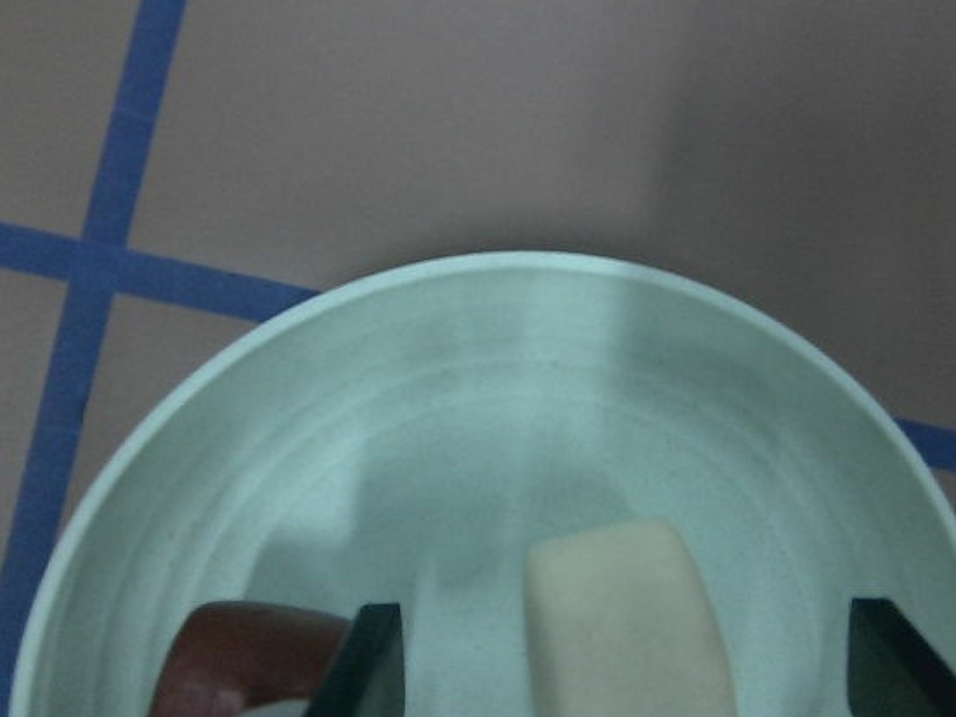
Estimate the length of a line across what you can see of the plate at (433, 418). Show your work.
Real span: about 17.0 cm
Opposite edges: (82, 502), (944, 502)
Span in the image = 944 - 82 = 862 px
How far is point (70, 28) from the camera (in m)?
0.178
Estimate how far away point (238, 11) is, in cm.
18.1
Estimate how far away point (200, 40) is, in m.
0.181
